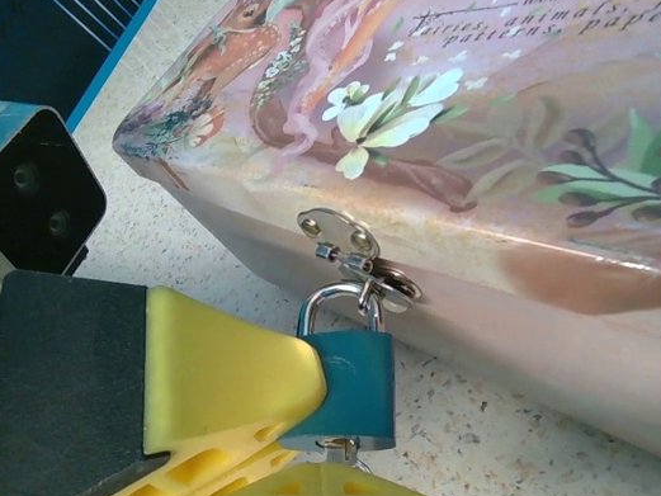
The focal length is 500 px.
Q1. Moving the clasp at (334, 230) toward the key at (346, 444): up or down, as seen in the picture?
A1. down

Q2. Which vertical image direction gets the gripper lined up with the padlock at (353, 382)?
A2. up

